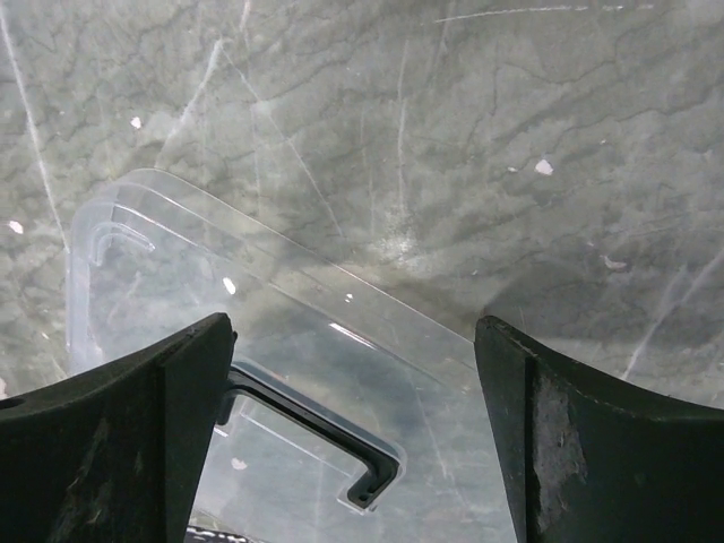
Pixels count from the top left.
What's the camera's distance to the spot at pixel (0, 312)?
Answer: 24.0 centimeters.
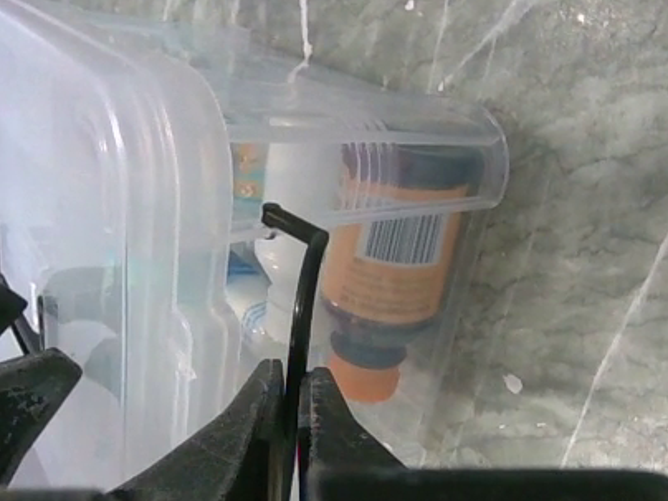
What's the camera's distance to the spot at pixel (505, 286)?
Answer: 22.6 centimeters.
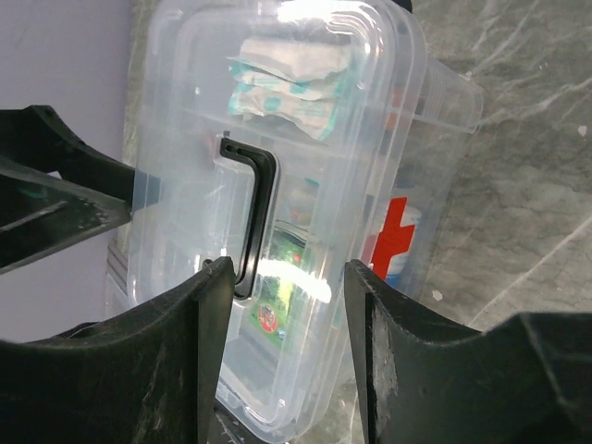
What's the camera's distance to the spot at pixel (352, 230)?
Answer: 16.2 centimeters.
